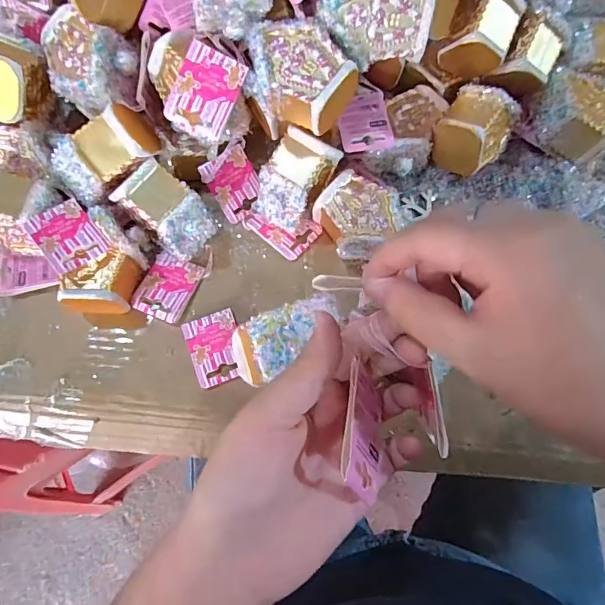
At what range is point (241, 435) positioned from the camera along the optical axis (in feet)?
0.64

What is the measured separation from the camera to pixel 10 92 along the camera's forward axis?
37.0 cm

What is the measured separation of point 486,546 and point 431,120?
0.43m

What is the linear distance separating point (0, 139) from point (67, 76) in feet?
0.28

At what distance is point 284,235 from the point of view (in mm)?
425

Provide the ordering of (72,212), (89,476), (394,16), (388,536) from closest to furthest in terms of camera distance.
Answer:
(394,16) < (72,212) < (388,536) < (89,476)

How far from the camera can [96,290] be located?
0.37 m

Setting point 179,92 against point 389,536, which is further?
point 389,536

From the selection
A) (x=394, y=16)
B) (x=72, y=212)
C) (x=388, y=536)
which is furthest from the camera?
(x=388, y=536)

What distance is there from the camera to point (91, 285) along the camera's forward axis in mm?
369

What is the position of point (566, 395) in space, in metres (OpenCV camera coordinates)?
(0.100, 0.035, 0.171)

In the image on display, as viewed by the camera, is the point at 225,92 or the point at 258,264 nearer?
the point at 225,92

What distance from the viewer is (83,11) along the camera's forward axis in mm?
355

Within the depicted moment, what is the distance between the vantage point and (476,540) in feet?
1.57

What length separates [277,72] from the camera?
0.33 meters

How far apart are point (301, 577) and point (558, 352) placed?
0.15m

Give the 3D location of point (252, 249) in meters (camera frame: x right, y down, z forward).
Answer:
(-0.047, -0.049, 0.424)

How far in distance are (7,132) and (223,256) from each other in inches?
8.33

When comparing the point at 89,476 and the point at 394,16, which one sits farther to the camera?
the point at 89,476

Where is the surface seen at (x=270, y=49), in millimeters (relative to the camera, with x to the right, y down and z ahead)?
(-23, -186, 331)

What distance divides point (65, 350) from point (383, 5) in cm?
37.6

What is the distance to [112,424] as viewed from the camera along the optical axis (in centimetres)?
38.3

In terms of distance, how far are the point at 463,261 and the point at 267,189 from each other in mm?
248
